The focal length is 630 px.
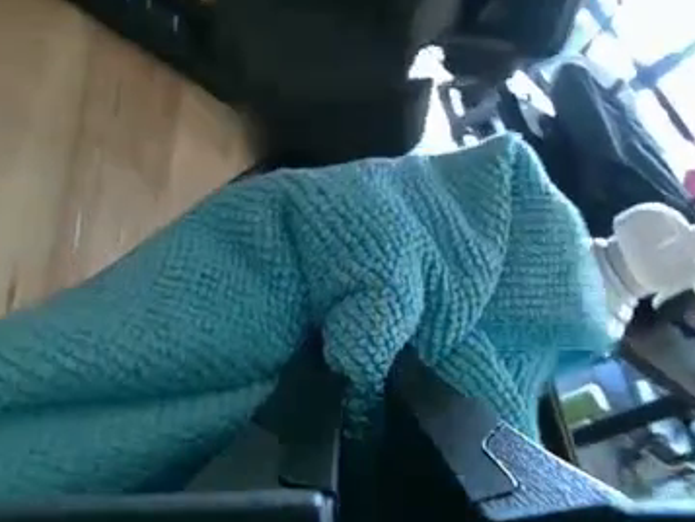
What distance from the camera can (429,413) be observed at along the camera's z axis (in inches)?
3.03

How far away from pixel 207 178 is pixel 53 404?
1.086 feet

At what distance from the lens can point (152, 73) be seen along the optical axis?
413 millimetres

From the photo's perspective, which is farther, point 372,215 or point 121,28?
point 121,28

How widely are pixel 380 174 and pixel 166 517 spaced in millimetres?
86

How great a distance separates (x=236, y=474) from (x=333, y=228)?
0.047m

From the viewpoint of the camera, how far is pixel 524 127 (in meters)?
1.265

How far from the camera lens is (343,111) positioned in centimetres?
13.4

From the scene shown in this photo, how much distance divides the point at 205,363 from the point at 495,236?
0.055 metres

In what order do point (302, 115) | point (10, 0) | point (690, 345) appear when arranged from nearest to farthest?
point (302, 115) → point (10, 0) → point (690, 345)

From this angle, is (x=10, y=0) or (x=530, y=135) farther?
(x=530, y=135)

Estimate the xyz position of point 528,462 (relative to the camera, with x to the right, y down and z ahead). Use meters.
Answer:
(0.019, 0.021, 0.066)

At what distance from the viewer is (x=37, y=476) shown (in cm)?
8.1

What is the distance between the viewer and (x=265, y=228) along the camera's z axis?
0.100 m

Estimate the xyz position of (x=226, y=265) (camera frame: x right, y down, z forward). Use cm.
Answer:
(-1.9, 0.1, 9.8)

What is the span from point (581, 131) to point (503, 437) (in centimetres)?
128.3

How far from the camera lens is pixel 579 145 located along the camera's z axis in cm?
123.0

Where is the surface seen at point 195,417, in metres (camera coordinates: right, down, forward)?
(-0.022, 0.023, 0.089)

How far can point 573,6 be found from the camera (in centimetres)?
19.7

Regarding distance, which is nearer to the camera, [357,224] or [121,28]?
[357,224]

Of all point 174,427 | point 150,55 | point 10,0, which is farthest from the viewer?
point 150,55

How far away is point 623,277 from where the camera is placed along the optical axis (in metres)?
0.330

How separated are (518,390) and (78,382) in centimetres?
7.0
